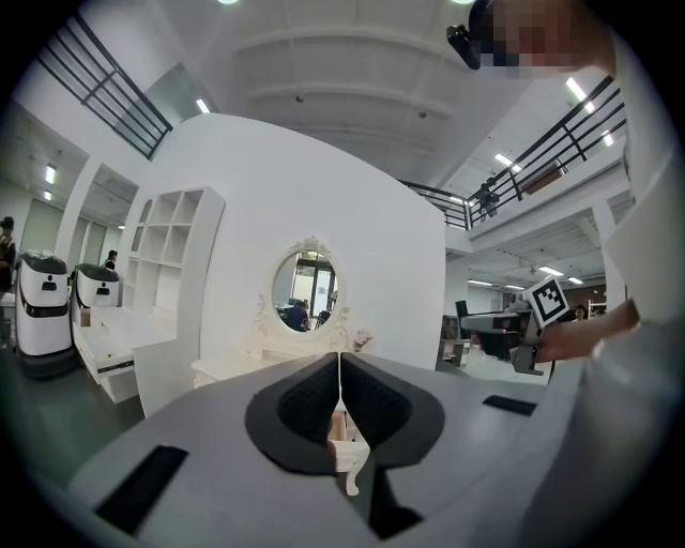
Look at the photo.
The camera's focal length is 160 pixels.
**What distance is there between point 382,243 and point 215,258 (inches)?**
Estimated: 51.4 inches.

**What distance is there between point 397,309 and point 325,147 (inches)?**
Estimated: 61.7 inches.

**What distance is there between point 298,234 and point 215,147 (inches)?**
Estimated: 62.5 inches.

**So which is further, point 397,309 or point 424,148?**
The farther one is point 424,148.

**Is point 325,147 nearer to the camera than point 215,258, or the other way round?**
Going with point 215,258.

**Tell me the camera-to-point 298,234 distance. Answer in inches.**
Looks like 44.5 inches.

